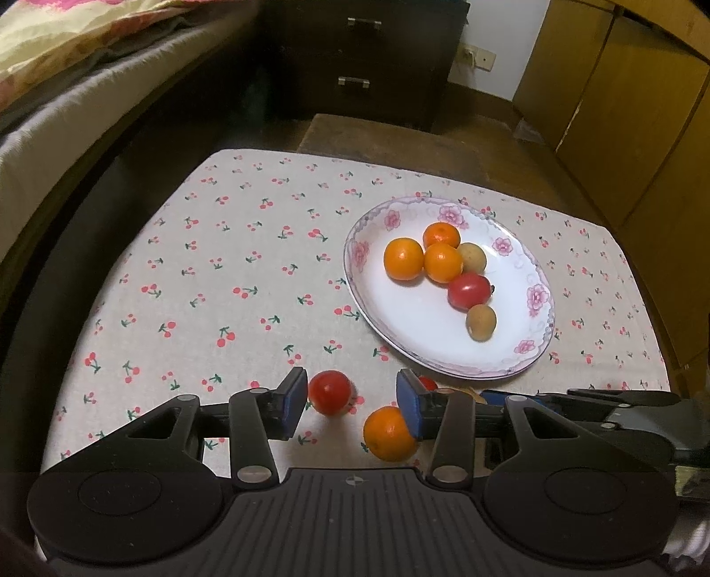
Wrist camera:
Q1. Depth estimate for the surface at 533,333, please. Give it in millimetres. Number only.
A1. 248

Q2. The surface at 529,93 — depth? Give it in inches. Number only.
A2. 41.6

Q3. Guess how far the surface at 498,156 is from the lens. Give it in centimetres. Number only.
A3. 105.8

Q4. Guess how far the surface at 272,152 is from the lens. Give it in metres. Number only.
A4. 0.380

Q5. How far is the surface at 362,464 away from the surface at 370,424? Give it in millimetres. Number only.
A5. 31

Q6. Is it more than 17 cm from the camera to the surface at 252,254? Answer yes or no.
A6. Yes

